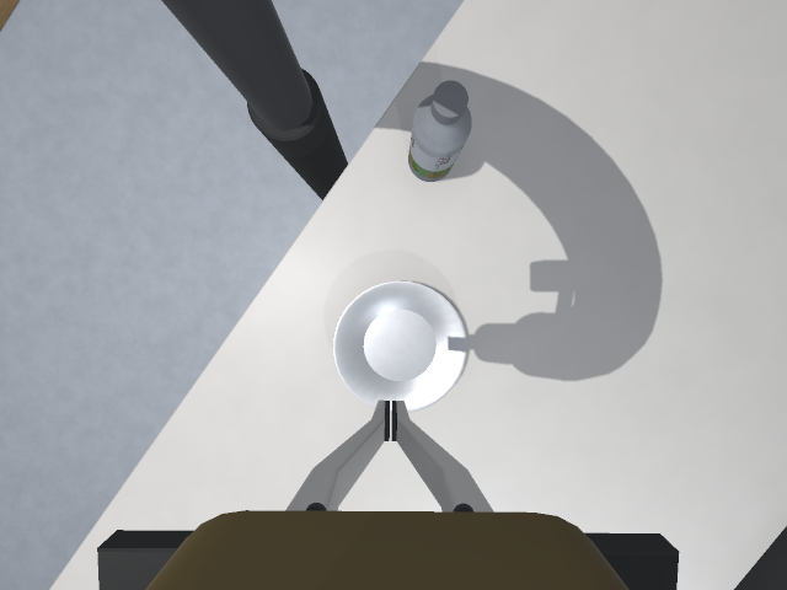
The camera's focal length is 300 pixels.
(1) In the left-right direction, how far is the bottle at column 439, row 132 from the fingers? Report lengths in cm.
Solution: For the bottle at column 439, row 132: 4.4 cm to the right.
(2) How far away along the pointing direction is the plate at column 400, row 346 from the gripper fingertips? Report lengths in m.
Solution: 0.234 m along the approach axis.
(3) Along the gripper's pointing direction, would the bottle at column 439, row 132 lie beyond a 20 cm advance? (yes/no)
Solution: No
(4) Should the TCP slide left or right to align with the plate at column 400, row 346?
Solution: Easy: right.
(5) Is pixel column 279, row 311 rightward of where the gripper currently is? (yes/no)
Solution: No
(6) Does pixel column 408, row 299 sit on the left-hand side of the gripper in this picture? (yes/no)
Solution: No
